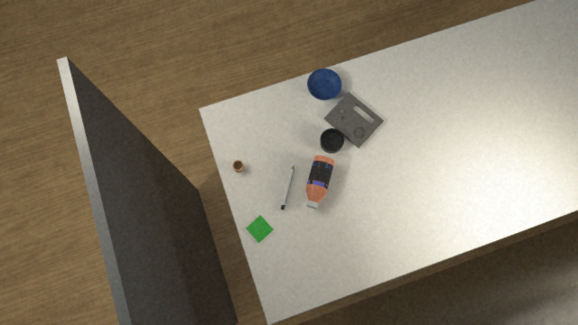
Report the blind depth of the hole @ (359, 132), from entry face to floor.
0.006 m
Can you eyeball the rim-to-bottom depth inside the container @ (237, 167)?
0.025 m
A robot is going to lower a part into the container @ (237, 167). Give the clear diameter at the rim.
0.024 m
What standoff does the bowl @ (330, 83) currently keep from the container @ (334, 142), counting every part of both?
0.085 m
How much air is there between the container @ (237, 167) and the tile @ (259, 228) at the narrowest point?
0.130 m
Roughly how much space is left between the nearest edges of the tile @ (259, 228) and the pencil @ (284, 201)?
0.050 m
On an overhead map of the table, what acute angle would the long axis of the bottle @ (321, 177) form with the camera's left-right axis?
74 deg
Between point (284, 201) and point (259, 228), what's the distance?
0.099 m
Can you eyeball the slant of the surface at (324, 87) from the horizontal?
0 deg
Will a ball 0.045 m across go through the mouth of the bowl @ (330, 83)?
yes
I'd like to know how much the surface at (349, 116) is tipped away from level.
1 deg
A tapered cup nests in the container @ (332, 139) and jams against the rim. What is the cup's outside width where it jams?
0.064 m
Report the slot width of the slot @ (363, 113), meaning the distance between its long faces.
0.019 m
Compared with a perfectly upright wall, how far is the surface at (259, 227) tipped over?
90 deg
